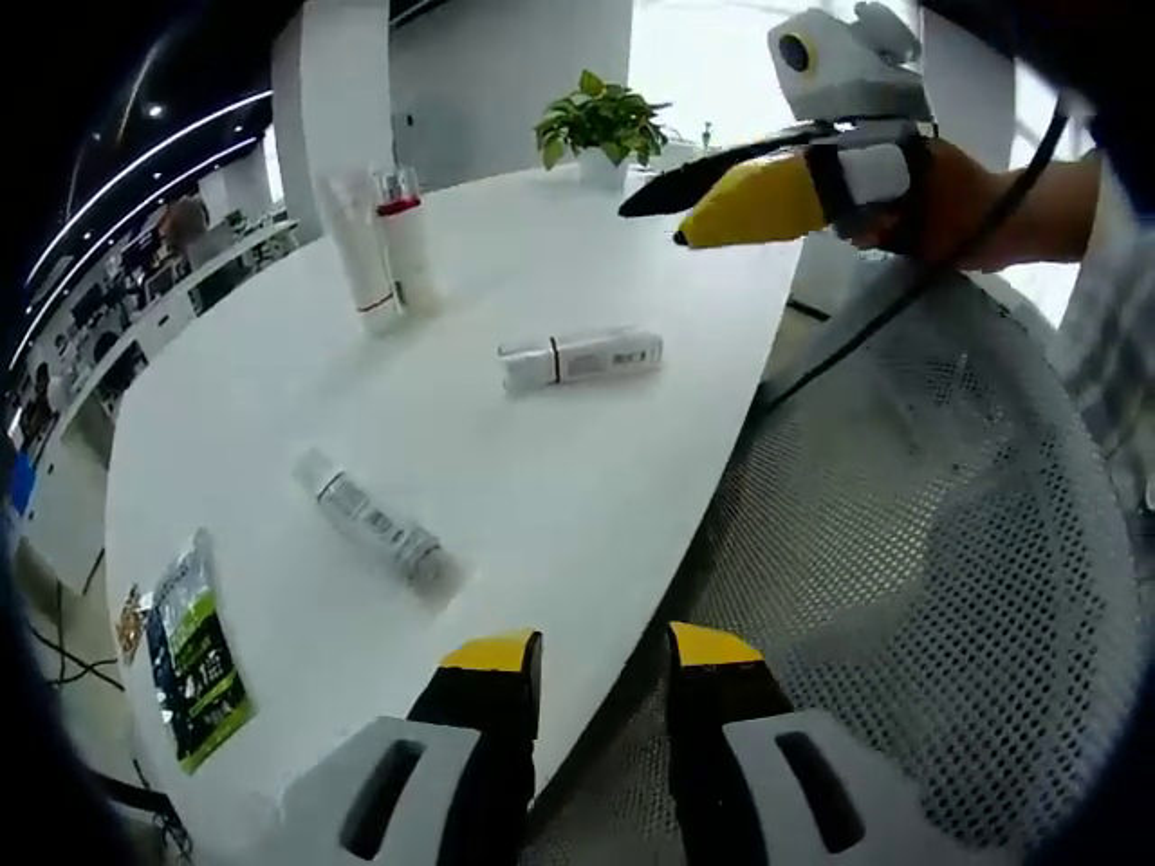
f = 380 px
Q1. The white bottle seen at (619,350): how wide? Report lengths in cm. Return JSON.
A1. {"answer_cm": 3.2}

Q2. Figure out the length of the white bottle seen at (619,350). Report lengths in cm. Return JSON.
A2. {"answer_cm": 11.6}

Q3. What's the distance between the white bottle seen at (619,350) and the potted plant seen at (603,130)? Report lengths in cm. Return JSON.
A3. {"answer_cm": 91.6}

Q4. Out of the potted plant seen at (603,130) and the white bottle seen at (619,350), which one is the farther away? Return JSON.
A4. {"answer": "potted plant"}

